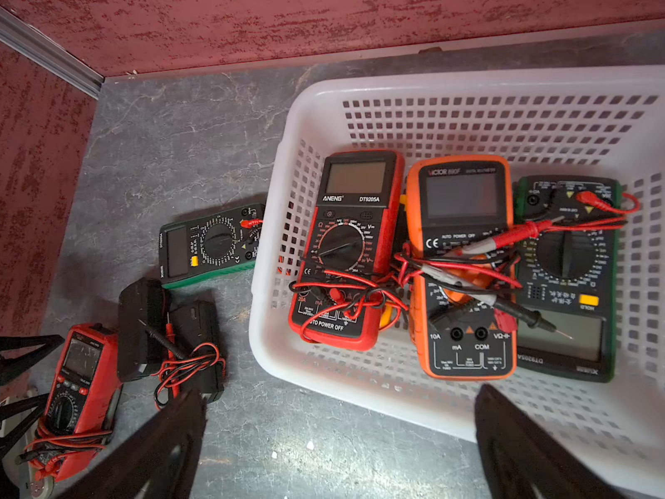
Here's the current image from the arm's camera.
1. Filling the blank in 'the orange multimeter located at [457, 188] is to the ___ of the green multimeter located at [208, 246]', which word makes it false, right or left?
left
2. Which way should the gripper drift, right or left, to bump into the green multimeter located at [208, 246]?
left
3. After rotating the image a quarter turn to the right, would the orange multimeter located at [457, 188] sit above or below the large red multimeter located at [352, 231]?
below
